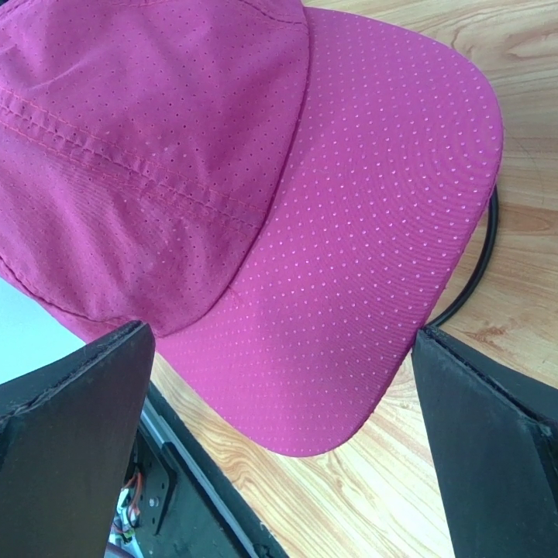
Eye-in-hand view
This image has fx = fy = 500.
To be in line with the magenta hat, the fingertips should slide 21mm to the left.
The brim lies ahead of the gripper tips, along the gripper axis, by 7mm.
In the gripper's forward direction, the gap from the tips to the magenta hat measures 64mm.
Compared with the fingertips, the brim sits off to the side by 5mm to the right.
